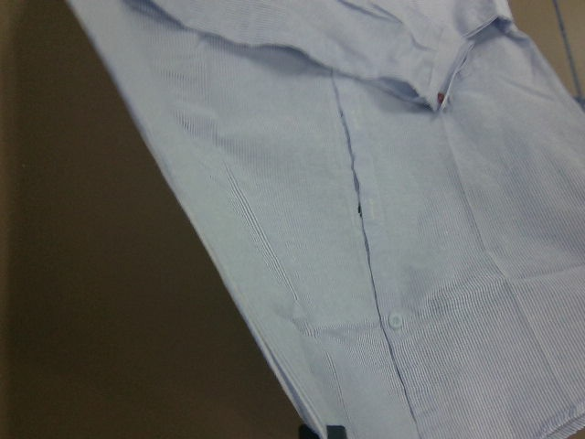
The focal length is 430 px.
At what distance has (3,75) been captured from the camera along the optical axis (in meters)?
0.358
